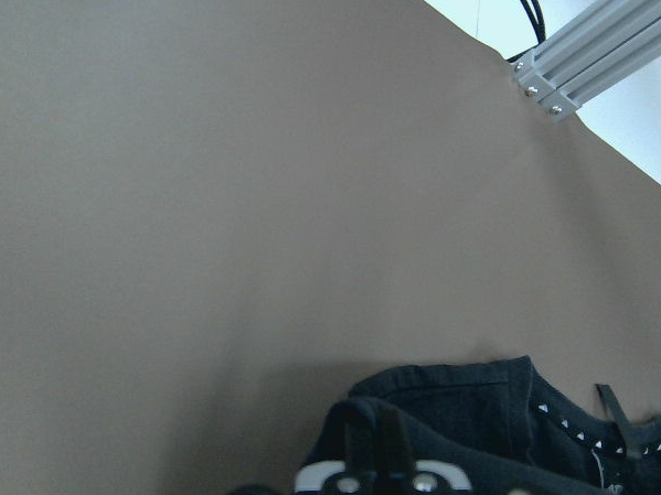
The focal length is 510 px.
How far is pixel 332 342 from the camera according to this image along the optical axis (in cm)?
28.5

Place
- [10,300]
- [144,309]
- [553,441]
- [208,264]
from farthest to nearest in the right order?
[553,441] → [208,264] → [144,309] → [10,300]

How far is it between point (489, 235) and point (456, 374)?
0.399 ft

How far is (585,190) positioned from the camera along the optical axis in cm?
48.5

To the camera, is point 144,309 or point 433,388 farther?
point 433,388

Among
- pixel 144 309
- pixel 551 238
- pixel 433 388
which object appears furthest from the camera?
pixel 551 238

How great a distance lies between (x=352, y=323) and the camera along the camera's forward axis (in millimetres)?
296

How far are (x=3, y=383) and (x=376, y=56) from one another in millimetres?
316

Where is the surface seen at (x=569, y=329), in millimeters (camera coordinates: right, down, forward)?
(190, 65, 405)

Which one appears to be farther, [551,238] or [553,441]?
[551,238]

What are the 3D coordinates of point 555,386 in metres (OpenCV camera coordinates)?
(0.165, 0.102, 0.375)

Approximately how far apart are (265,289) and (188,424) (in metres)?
0.078

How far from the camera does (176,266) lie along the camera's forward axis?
25.3 centimetres

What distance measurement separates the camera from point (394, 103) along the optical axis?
0.380 meters

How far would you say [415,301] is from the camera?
12.93 inches

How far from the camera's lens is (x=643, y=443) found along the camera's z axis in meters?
0.396

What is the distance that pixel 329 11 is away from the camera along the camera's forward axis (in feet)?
1.238

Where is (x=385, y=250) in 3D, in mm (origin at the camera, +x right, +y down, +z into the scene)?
(35, 2, 329)

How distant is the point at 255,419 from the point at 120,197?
126 mm

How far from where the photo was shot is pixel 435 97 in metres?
0.408

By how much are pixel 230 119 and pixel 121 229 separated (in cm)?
9.5

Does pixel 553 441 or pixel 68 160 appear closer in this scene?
pixel 68 160

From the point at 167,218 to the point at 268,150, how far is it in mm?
79
